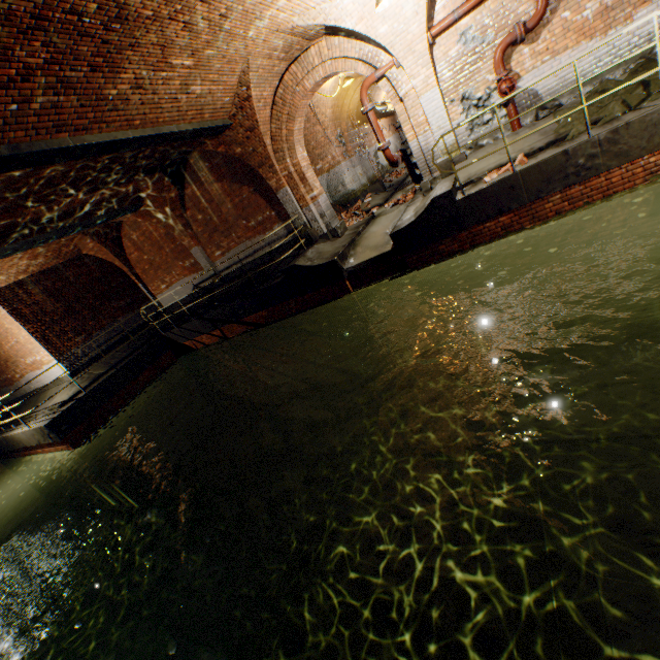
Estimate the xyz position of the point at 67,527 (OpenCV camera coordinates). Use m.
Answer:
(-11.53, 8.67, 14.49)

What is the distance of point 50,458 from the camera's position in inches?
492

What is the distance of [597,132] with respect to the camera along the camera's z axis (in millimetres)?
6047

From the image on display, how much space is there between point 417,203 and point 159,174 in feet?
27.9

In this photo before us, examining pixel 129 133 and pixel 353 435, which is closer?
pixel 129 133

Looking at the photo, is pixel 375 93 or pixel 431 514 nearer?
pixel 431 514

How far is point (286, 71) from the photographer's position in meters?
9.06

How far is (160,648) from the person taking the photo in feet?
25.3

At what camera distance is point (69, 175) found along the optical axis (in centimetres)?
771

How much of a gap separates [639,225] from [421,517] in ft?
24.6

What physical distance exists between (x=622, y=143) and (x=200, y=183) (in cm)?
1177

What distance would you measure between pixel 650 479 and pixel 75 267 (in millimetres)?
19188

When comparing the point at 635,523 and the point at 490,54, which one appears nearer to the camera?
the point at 635,523

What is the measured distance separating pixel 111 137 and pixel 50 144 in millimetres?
1168

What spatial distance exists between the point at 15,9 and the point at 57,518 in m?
19.7

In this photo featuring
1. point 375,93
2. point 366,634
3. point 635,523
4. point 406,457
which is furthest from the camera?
point 375,93

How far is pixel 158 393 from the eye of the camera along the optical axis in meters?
13.3

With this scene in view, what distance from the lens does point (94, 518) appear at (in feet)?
44.4

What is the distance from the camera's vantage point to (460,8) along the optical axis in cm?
713

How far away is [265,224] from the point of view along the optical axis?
39.2 feet

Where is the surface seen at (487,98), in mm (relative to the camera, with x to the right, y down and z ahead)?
(3772, -5552, 7914)

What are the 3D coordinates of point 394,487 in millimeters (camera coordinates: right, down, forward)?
(1646, 4017, 8430)

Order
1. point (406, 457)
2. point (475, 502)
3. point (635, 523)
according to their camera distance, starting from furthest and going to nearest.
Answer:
point (406, 457) > point (475, 502) > point (635, 523)
